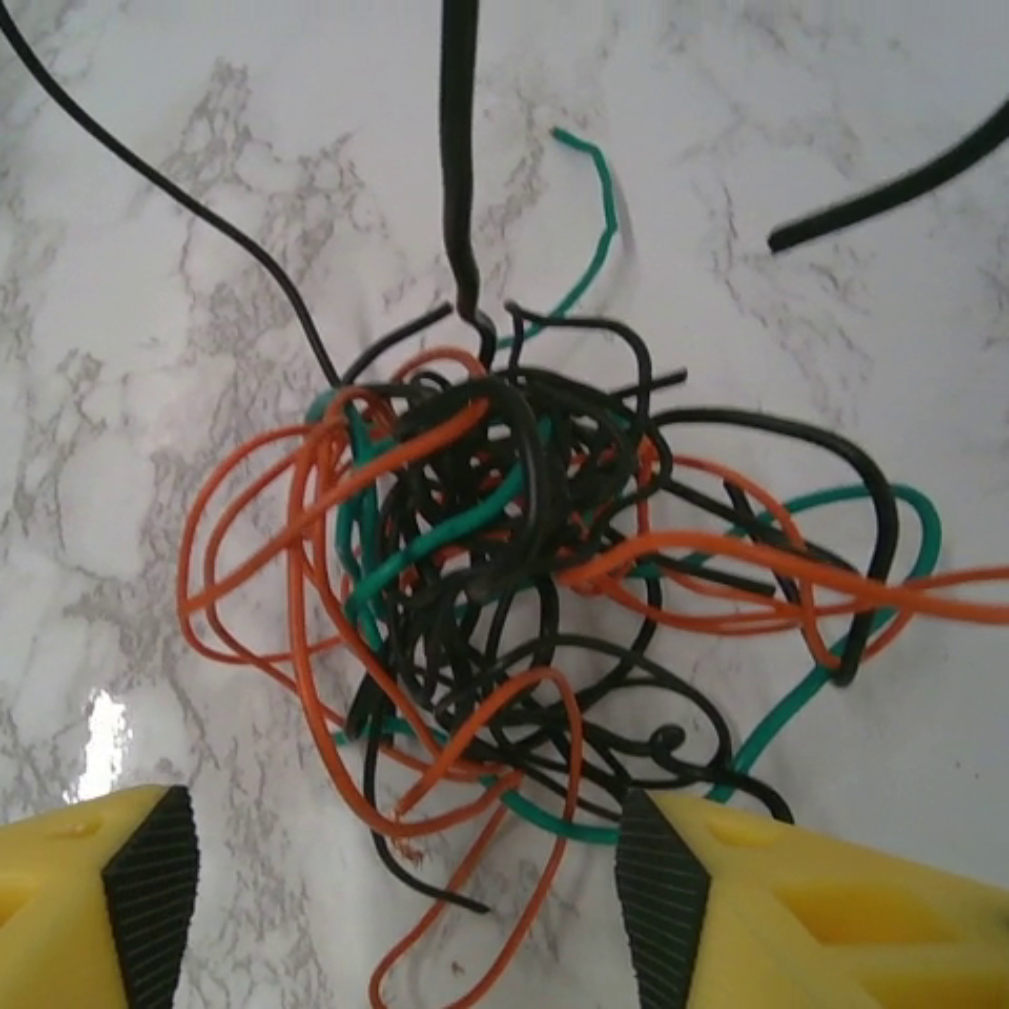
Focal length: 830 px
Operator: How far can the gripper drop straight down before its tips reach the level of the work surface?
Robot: Approximately 0.072 meters.
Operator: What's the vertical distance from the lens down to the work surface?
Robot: Approximately 0.172 meters.
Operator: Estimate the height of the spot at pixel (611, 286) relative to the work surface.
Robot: Approximately 0.000 meters.
